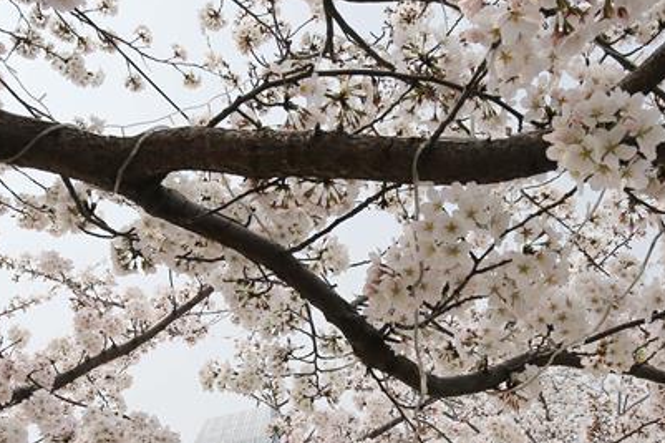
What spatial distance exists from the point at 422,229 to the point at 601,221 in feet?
8.73

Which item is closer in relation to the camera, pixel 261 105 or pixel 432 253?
pixel 432 253

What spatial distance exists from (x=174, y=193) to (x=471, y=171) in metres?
1.26

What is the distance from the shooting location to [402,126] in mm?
4255

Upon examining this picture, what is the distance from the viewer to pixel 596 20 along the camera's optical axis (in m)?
1.77

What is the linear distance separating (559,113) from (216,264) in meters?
2.15

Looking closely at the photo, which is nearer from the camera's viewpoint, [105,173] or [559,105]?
[559,105]

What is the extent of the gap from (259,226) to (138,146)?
3.09 feet

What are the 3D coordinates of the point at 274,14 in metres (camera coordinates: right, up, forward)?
(-0.34, 1.20, 4.63)

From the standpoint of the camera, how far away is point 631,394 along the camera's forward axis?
31.5 feet

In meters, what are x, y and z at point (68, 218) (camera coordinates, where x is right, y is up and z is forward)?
(-1.24, 0.00, 3.60)

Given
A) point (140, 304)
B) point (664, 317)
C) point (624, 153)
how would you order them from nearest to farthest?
point (624, 153), point (664, 317), point (140, 304)

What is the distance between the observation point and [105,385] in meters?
7.35

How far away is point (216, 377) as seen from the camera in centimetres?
605

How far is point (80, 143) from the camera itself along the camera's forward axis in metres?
2.60

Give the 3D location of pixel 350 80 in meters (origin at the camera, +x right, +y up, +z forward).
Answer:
(0.09, 0.67, 3.78)

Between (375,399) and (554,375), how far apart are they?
340 cm

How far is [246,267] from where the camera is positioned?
359 cm

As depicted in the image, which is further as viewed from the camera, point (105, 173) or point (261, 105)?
point (261, 105)

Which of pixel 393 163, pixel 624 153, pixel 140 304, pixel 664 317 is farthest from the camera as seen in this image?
pixel 140 304

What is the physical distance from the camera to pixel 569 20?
175 centimetres

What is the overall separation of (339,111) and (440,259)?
1.17 meters

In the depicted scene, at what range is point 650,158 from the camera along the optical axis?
73.7 inches
